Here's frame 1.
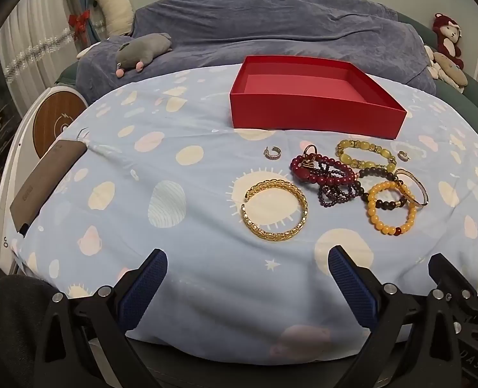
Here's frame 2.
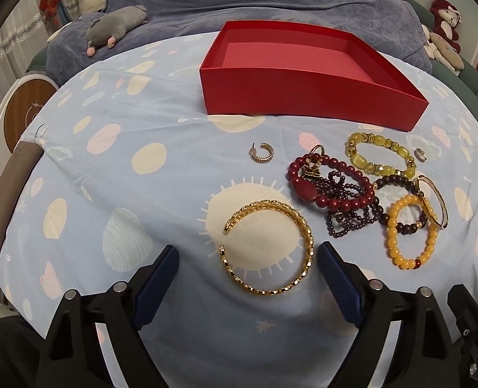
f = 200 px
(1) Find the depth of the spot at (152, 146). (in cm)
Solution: 16.3
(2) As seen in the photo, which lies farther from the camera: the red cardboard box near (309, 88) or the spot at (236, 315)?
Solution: red cardboard box near (309, 88)
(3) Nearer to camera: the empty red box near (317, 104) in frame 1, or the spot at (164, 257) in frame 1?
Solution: spot at (164, 257) in frame 1
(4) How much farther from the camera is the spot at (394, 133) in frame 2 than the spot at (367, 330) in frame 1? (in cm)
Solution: 6.9
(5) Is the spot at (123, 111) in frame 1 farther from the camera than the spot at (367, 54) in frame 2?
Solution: yes
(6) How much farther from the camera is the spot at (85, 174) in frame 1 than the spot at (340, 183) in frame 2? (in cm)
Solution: 10.8
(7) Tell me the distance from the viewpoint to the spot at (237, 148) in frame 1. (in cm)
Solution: 22.3
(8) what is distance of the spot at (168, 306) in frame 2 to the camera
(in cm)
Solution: 10.1
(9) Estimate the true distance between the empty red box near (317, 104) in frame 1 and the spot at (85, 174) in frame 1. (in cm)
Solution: 33.6
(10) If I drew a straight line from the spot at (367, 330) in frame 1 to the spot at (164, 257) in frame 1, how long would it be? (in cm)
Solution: 15.0
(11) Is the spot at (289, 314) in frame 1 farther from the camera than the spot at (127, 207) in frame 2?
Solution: no
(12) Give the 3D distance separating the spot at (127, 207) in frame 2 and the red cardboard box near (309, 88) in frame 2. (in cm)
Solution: 17.7
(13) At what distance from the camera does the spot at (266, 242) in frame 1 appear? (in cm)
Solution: 15.1
